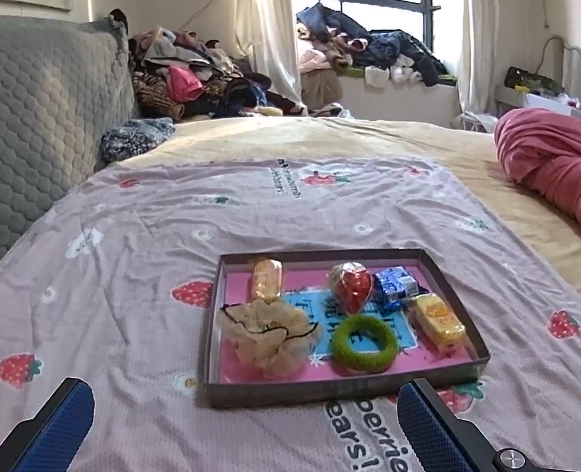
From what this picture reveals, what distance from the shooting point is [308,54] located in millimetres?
2507

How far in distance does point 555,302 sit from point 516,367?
189 millimetres

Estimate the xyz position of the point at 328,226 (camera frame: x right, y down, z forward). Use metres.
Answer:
(0.066, -0.017, 0.634)

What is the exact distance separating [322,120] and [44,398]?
1521 millimetres

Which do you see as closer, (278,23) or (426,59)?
(278,23)

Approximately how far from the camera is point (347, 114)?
2463 millimetres

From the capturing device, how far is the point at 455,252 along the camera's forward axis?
0.575 metres

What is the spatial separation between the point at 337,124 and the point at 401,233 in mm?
1025

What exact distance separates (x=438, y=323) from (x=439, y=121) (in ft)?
9.636

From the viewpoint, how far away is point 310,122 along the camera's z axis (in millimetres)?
1550

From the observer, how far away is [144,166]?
0.992m

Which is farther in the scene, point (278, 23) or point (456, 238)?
point (278, 23)

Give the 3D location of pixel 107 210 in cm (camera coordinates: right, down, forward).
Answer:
(-37.1, -5.9, 68.2)

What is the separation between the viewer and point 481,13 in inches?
90.86

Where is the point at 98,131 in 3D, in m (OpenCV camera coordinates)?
(-0.662, -0.386, 1.131)

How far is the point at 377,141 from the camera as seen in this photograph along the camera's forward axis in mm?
1284

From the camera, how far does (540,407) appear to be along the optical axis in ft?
0.970

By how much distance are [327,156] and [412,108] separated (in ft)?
7.050

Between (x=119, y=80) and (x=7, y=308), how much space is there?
1232 mm

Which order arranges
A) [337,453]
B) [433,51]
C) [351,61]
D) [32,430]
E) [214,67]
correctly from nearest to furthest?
1. [32,430]
2. [337,453]
3. [214,67]
4. [351,61]
5. [433,51]

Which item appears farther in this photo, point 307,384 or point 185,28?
point 185,28

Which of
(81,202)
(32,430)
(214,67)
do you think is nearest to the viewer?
(32,430)

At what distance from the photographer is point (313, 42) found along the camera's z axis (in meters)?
2.608
